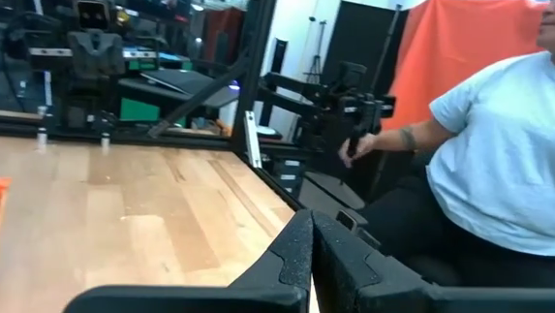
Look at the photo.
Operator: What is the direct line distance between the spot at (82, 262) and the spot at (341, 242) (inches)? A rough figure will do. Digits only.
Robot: 14
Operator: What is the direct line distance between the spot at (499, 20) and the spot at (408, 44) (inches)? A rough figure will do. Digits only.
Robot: 28
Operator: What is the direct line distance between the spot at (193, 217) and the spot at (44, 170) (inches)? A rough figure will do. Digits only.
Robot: 10
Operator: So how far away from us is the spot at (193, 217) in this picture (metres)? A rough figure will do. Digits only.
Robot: 0.48
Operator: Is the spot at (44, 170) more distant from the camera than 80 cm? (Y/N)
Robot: N
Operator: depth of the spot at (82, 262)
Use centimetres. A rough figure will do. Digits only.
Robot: 34
